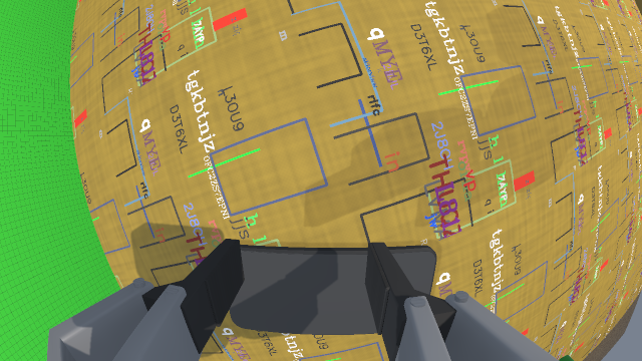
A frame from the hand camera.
What is the current distance between the fingertips and the phone in mm? Just the number.
=> 46
What is the current distance between the fingertips and point x=520, y=131 in mm? Just the number.
=> 178
What is the current distance between the fingertips and point x=326, y=169 in mm? Just the number.
=> 59
What is the current distance between the fingertips and point x=273, y=218 in mm? Just the number.
=> 47
